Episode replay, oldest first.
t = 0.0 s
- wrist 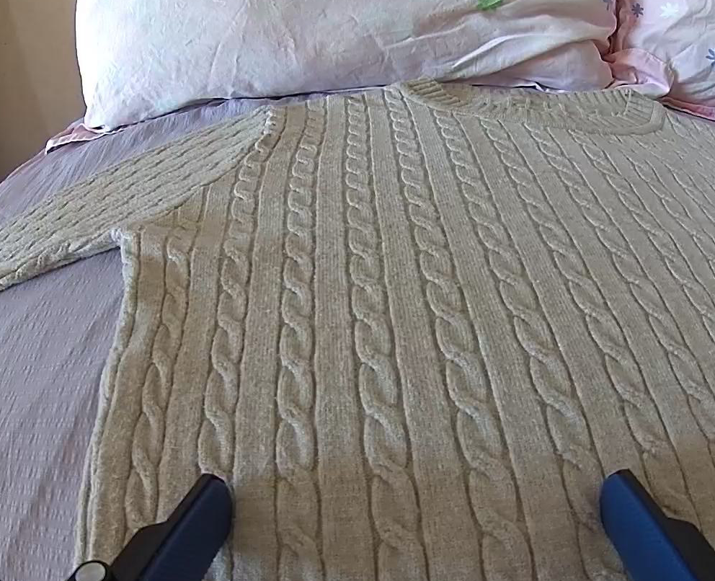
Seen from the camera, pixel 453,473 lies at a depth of 11.8 centimetres.
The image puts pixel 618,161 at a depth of 24.2 centimetres.
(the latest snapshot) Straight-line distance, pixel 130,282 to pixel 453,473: 15.1 centimetres.
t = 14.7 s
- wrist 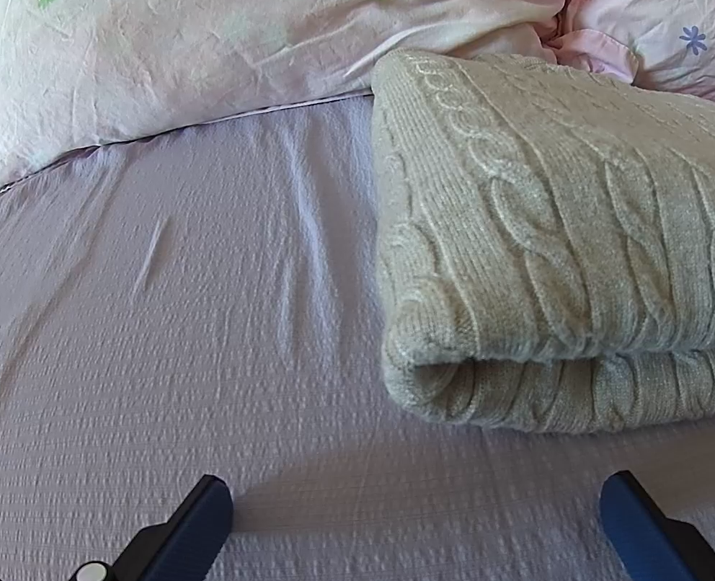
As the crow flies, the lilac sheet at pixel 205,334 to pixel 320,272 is 4.6 centimetres.
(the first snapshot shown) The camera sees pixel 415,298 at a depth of 16.9 centimetres.
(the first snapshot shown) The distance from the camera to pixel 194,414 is 14.1 centimetres.
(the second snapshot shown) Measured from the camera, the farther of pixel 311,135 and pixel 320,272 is pixel 311,135.
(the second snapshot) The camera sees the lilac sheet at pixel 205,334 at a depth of 15.6 centimetres.
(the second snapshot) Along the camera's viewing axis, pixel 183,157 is 26.2 centimetres out.
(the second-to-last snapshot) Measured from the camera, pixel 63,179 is 34.8 centimetres away.
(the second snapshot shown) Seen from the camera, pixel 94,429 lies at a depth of 13.4 centimetres.
